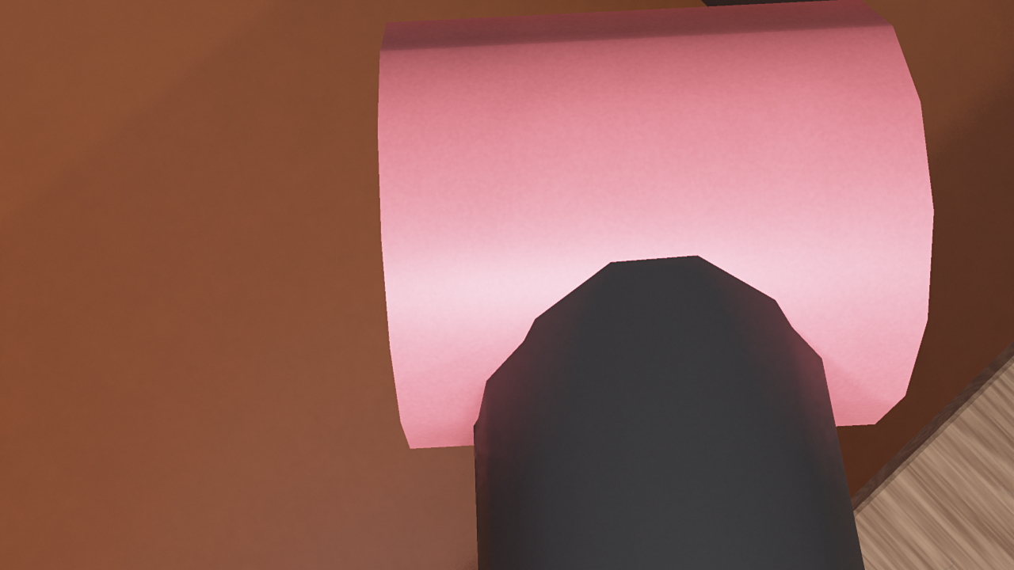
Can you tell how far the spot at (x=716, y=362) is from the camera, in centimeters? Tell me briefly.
The camera is 16.0 centimetres from the spot at (x=716, y=362).
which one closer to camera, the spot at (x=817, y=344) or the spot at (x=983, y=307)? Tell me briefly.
Looks like the spot at (x=817, y=344).
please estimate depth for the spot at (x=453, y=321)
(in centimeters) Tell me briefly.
17.1 centimetres from the camera.
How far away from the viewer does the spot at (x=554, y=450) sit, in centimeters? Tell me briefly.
It's 16.0 centimetres away.
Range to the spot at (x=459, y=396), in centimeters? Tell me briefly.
17.9 centimetres from the camera.
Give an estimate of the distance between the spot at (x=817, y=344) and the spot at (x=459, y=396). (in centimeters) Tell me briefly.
Approximately 5.7 centimetres.
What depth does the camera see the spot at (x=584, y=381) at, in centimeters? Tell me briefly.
Somewhere near 16.2 centimetres.
